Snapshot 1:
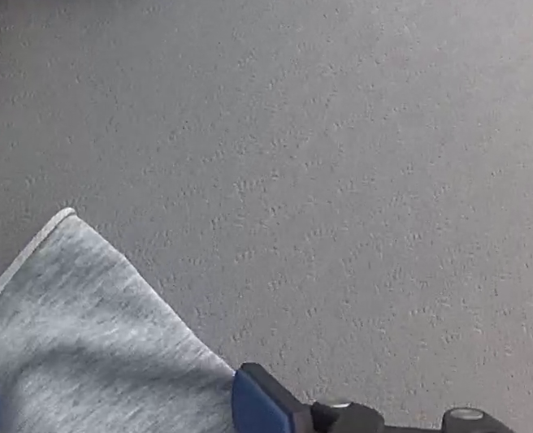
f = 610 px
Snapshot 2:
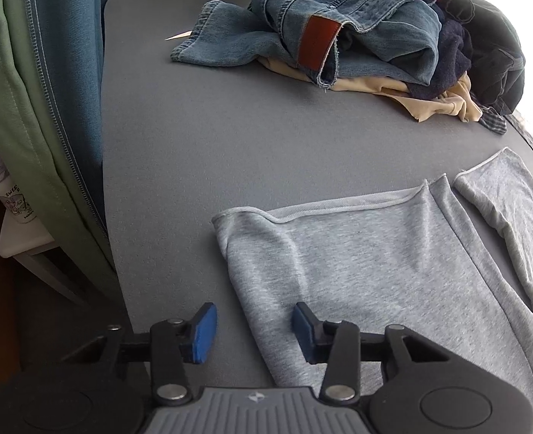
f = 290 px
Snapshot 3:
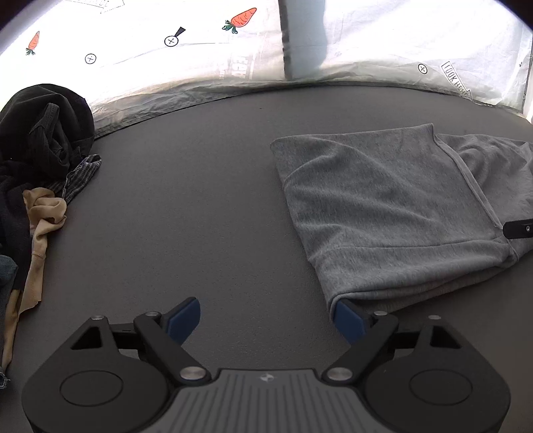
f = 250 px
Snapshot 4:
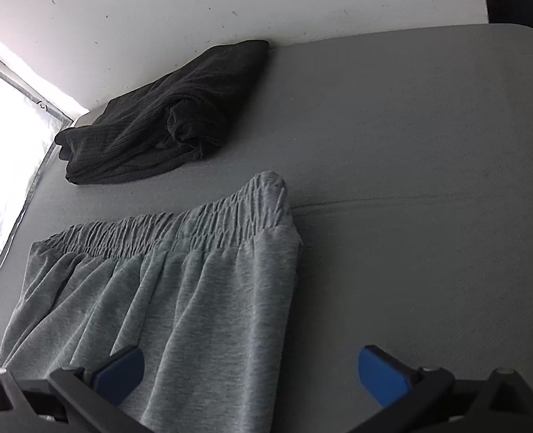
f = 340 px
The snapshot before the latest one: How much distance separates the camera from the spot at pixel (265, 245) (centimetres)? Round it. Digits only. 24
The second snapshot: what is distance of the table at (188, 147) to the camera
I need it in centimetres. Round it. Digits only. 24
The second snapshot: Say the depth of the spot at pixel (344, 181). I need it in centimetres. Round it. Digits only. 23
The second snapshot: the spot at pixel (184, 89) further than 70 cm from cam no
